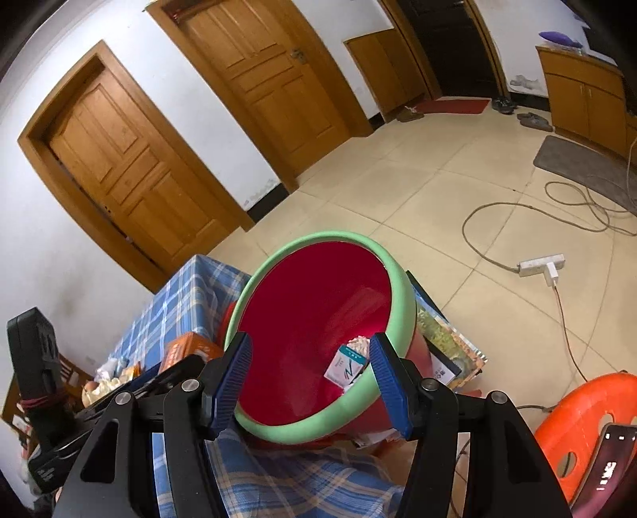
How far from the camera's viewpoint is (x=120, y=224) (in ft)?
5.030

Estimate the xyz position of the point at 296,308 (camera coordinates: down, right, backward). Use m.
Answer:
(0.055, -0.026, -0.379)

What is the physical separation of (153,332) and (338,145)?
7.173 feet

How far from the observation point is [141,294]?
160.9 centimetres

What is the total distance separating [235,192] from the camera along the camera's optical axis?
5.441ft

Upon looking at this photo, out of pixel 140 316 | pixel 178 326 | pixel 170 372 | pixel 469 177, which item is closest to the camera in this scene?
pixel 170 372

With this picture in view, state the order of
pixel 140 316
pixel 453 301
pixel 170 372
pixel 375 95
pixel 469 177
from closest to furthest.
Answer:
pixel 170 372
pixel 140 316
pixel 453 301
pixel 469 177
pixel 375 95

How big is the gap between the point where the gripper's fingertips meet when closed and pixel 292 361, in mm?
287

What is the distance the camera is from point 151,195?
1552 mm

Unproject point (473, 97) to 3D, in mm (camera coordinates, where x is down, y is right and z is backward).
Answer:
(-1703, 1549, -1538)

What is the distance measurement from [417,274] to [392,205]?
46.6 cm

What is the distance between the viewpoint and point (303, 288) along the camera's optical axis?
0.366 metres

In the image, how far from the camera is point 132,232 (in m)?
1.614

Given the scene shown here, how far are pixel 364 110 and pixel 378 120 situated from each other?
17.2 cm

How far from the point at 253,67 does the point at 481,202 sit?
73.14 inches

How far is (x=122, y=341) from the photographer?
0.467 meters

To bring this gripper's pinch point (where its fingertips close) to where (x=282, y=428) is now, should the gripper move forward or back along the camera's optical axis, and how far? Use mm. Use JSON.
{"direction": "forward", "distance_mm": 39}

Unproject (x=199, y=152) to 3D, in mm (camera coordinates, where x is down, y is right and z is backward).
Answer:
(-812, -770, -1398)

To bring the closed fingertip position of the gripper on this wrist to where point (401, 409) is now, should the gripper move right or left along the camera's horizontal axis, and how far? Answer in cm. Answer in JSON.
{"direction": "right", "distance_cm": 2.8}

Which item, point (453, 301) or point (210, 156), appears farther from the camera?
point (210, 156)

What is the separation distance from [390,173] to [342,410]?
143.4 cm

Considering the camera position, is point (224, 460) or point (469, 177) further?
point (469, 177)

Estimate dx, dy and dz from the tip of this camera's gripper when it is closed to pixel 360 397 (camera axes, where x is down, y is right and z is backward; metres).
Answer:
(0.051, 0.032, -0.026)

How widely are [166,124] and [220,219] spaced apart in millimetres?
901

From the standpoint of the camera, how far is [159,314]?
0.409 metres

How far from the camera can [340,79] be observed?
1.546 meters
